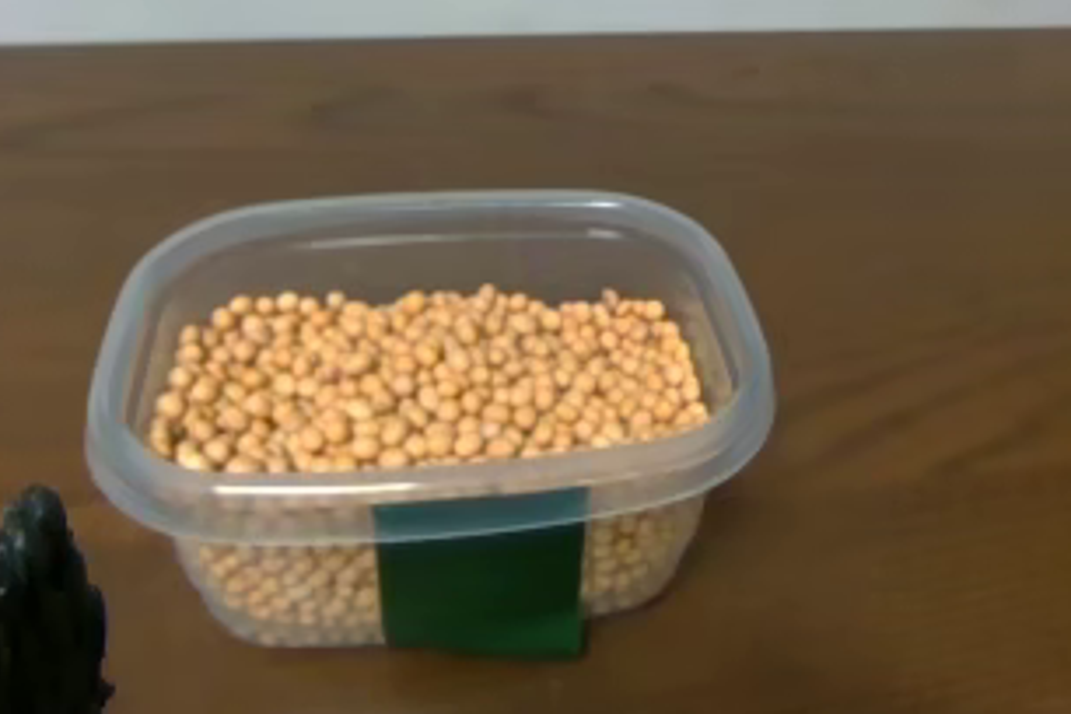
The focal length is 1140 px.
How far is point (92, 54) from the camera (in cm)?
57.0
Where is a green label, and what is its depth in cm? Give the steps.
Pixel: (481, 586)
Edges: (379, 574), (579, 574)
Size in the image = 579 - 379 = 200 px
True size: about 4.5 cm
Depth = focal length * true size / size in the image = 1140 * 4.5 / 200 = 25.6 cm
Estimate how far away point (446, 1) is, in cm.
59.8
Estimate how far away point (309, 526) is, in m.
0.235
